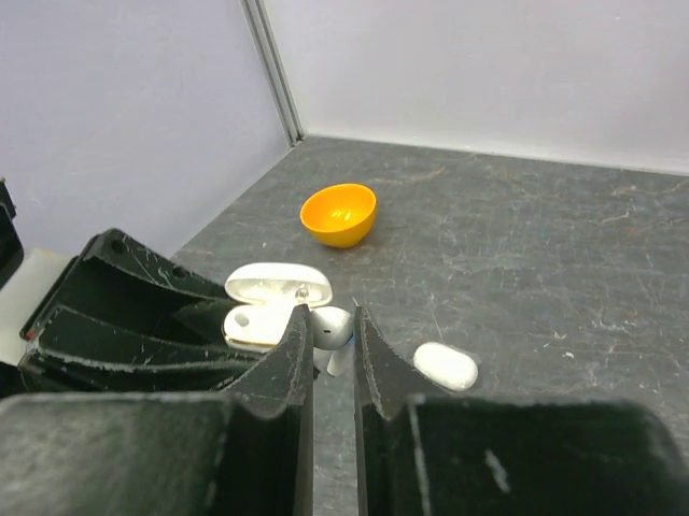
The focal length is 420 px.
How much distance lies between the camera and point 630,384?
15.43 inches

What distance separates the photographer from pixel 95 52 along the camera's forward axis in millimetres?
611

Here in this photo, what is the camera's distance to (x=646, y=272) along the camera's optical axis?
1.564 feet

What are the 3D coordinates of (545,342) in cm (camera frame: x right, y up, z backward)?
(21.5, -8.9, -44.3)

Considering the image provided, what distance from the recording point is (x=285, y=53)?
856mm

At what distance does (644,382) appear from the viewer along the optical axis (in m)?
0.39

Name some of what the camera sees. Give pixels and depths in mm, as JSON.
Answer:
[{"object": "open case", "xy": [267, 307], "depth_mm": 208}, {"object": "tiny white earbud", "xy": [336, 326], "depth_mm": 142}]

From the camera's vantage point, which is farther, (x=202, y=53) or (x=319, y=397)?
(x=202, y=53)

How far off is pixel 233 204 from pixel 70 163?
265 mm

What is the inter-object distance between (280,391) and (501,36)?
27.26 inches

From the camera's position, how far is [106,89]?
0.64m

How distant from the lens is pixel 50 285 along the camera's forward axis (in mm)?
202

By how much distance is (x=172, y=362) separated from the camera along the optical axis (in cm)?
19.4

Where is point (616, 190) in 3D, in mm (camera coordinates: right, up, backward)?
(386, 96, -587)

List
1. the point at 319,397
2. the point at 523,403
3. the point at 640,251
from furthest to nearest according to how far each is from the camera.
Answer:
the point at 640,251 → the point at 319,397 → the point at 523,403

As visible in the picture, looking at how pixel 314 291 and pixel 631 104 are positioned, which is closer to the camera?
pixel 314 291

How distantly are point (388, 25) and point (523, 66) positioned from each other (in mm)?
233

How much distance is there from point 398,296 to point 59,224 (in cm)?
51.5
